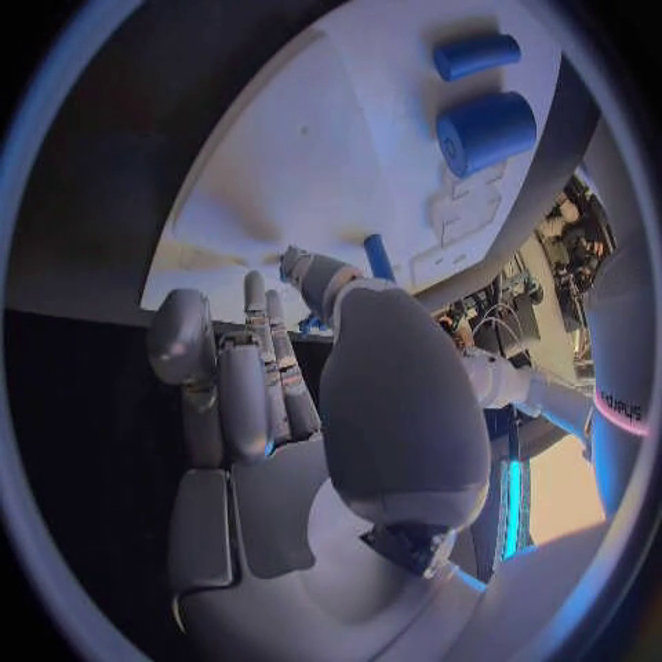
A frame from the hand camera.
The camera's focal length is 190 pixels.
point (363, 173) camera range = 10.2 cm.
depth reading for point (242, 185) = 8.5 cm.
point (491, 298) vs point (373, 179) nearer = Point (373, 179).
nearer item, point (357, 210) vs point (413, 159) = Point (413, 159).
point (258, 231) camera distance = 11.8 cm.
